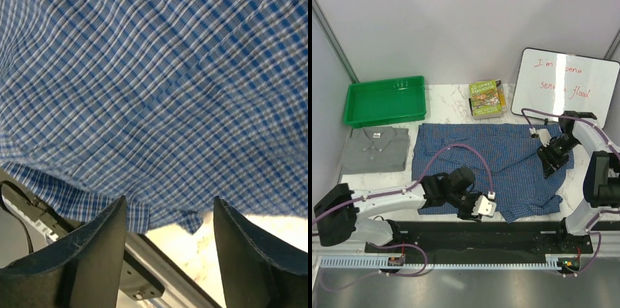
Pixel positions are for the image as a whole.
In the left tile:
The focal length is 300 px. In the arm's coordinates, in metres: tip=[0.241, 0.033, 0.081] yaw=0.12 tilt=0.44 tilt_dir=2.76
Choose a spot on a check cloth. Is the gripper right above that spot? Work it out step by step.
Check cloth: pixel (197, 82)
Going straight down, the gripper lands at: (204, 145)
Gap right in the picture ≈ -0.006 m
Gap up in the picture ≈ 0.043 m
Picture right, in the arm's axes = (cos(yaw), sin(yaw)) = (cos(0.12), sin(0.12)) = (0.993, 0.120)
Picture up, in the arm's axes = (-sin(yaw), cos(yaw)) = (-0.120, 0.993)
Move = gap right × picture right + gap up × picture up = -0.006 × (0.993, 0.120) + 0.043 × (-0.120, 0.993) = (-0.011, 0.042) m
Target = tip + move = (0.241, 0.033) + (-0.011, 0.042) = (0.230, 0.075) m
Distance to move = √((-0.011)² + 0.042²) = 0.043 m
Lined up (within 0.02 m)? 0.043 ≥ 0.02, so no
